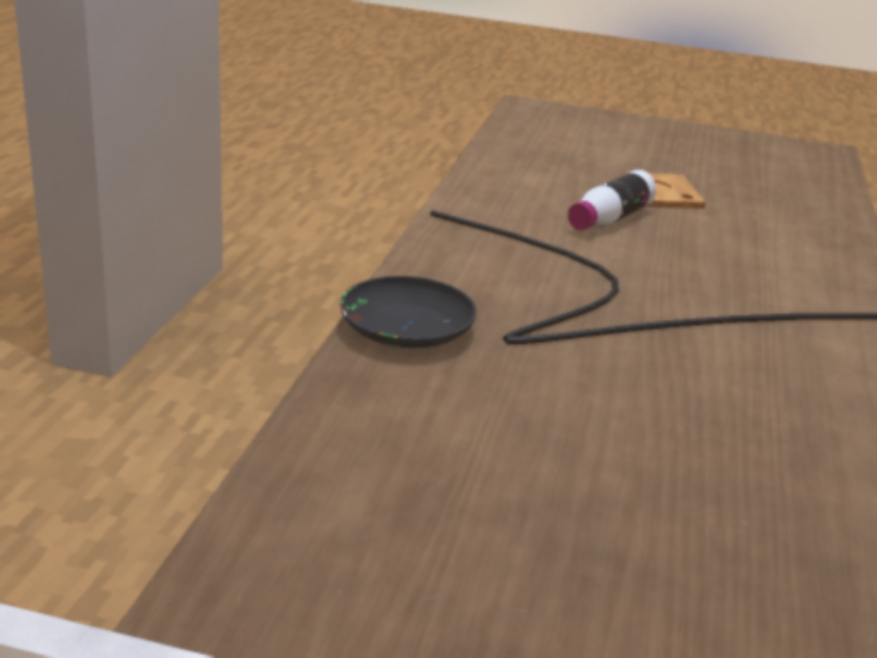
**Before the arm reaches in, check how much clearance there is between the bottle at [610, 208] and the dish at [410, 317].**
around 23 centimeters

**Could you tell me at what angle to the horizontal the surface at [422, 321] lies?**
around 0°

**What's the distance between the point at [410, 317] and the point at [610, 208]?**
around 31 centimeters

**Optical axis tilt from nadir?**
around 62°

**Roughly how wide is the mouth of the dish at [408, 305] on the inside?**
around 11 centimeters

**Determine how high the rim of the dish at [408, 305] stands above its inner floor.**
around 2 centimeters

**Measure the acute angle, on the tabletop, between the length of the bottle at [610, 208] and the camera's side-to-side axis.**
around 51°

